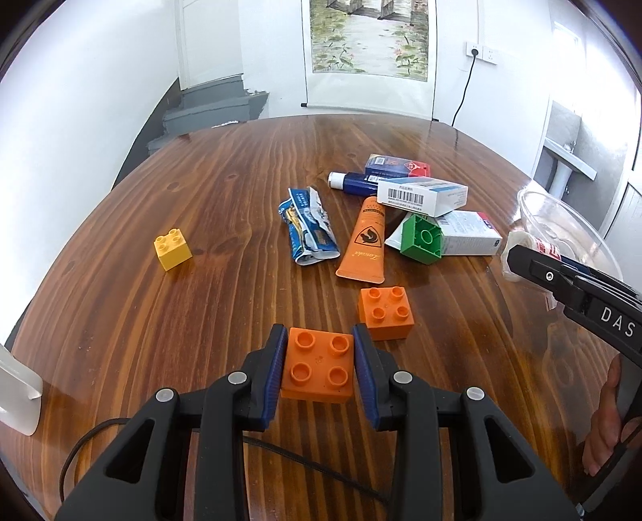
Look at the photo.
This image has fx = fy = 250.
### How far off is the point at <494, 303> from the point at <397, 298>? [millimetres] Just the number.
100

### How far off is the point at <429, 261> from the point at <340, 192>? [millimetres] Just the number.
147

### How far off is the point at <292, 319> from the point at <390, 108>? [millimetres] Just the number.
1335

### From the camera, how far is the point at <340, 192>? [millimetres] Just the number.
292

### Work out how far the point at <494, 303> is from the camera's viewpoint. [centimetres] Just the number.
16.8

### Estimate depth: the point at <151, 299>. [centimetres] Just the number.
18.2

